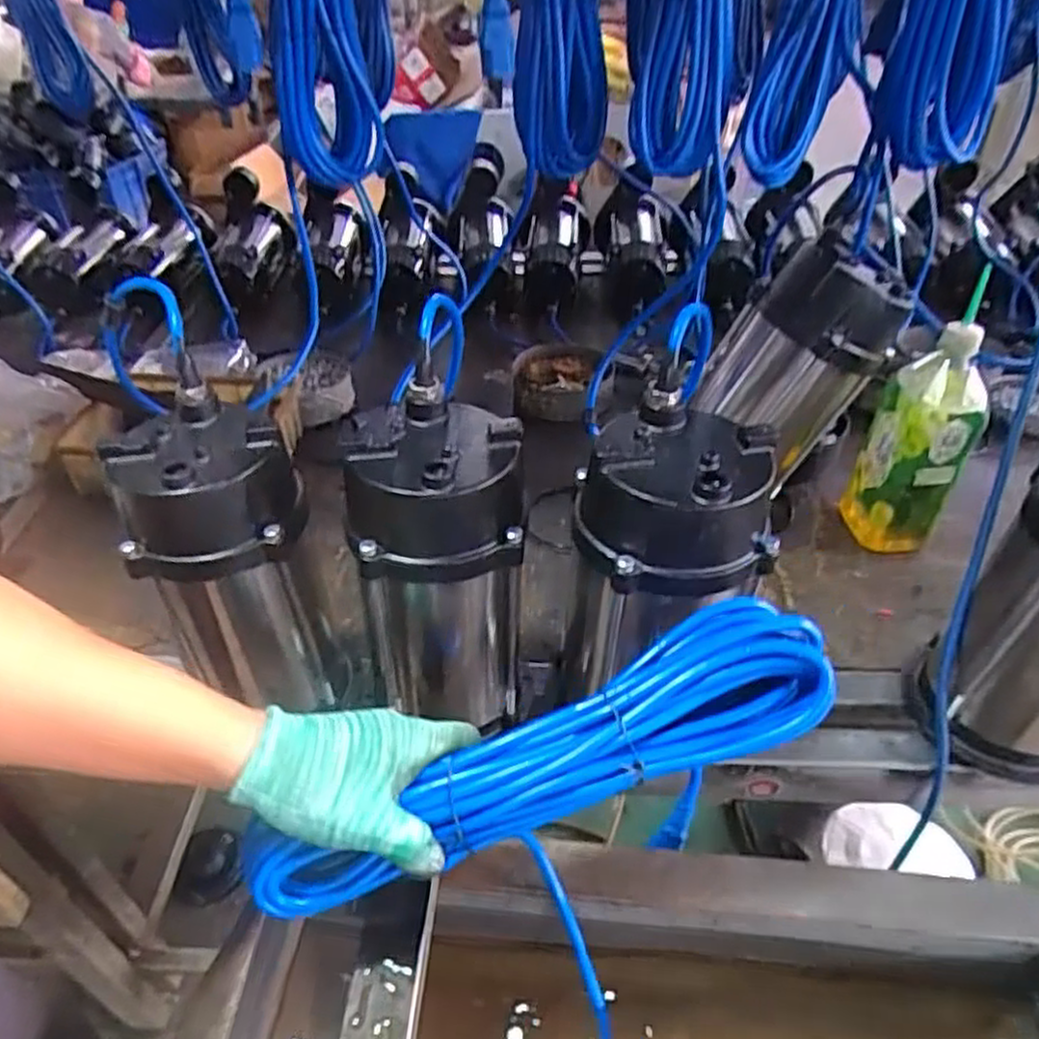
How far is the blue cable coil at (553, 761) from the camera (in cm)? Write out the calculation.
Edge pixels: (244, 857), (824, 645)
True span ≈ 36.6 cm
Span in pixels = √((824 - 244)² + (857 - 645)²) = 618 px
Focal length ≈ 760 px
Distance = focal length × true span / span in pixels = 760 × 36.6 / 618 = 45.0 cm
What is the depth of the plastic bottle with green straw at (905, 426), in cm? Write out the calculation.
Edge pixels: (992, 268), (854, 542)
True span ≈ 29.2 cm
Span in pixels = √((992 - 854)² + (542 - 268)²) = 307 px
Distance = focal length × true span / span in pixels = 760 × 29.2 / 307 = 72.3 cm
